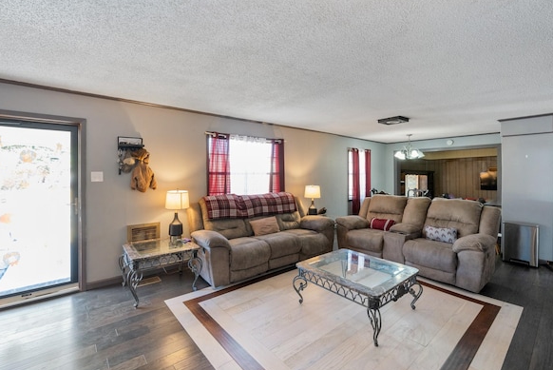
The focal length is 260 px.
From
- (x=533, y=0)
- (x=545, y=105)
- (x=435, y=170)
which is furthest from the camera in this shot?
(x=435, y=170)

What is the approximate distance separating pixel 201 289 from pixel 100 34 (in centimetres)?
274

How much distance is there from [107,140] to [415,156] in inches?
247

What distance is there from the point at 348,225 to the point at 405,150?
3600 mm

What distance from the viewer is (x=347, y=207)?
684 centimetres

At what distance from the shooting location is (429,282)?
3.39 meters

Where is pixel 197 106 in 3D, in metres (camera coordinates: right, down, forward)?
(-1.15, -1.13, 3.71)

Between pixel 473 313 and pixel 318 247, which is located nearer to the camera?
pixel 473 313

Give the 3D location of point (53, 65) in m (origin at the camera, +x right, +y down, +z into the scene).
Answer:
(-2.04, -1.10, 2.31)

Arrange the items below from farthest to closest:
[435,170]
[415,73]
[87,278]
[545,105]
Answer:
[435,170] → [545,105] → [87,278] → [415,73]

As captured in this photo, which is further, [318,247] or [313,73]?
[318,247]

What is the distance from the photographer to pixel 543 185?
430cm

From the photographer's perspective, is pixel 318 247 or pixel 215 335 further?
pixel 318 247

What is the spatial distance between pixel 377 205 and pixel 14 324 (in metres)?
5.07

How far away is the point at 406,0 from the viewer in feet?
5.03

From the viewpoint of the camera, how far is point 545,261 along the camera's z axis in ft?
13.9

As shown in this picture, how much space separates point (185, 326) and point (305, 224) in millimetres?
2545

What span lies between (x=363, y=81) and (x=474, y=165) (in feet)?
25.4

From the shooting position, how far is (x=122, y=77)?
8.57ft

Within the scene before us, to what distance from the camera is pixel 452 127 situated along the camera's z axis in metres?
5.46

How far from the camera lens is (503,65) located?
243 cm

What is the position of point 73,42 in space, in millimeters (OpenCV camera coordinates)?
(-1541, -1081, 1917)

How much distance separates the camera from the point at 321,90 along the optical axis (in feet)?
10.2
